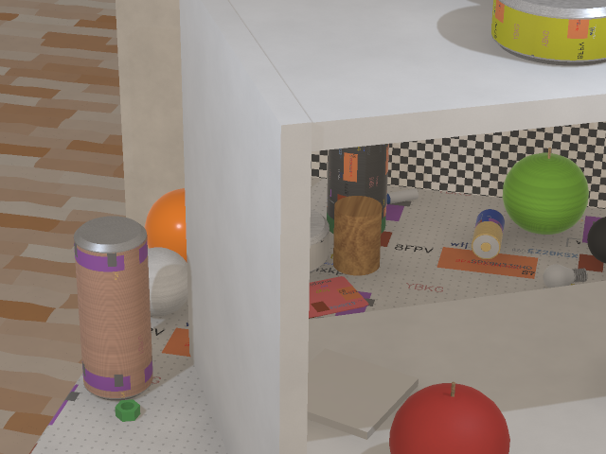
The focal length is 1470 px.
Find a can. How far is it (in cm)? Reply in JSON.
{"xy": [114, 306], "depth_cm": 107.0}
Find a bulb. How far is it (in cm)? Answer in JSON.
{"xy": [562, 275], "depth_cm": 125.4}
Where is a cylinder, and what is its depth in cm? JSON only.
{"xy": [357, 235], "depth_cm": 126.9}
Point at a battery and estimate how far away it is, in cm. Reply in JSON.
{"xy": [401, 196], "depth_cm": 141.0}
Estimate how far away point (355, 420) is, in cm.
105.2
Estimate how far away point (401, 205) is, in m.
1.409
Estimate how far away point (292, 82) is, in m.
0.835
